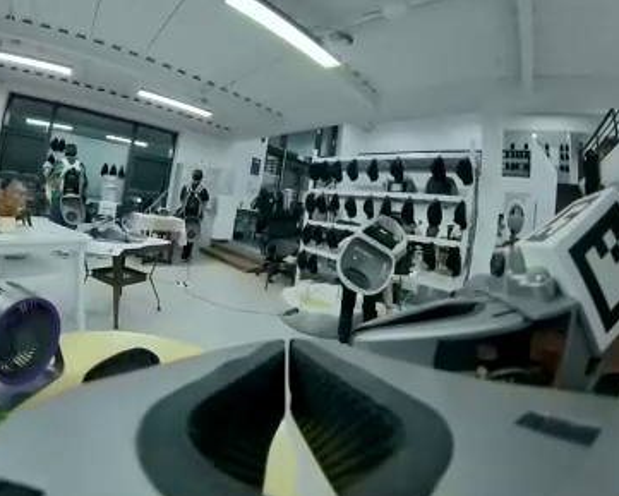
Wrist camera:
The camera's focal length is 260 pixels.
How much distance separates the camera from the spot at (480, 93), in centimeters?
I'd say 241.5 cm.
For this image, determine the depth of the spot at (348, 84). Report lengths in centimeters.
The spot at (348, 84) sits about 270.6 cm away.
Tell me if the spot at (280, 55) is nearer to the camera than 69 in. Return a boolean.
False
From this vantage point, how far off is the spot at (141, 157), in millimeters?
About 4255 mm.
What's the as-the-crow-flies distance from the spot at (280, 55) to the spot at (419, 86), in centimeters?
approx 173.1 cm
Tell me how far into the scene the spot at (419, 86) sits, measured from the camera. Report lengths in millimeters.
Roughly 2720 mm.
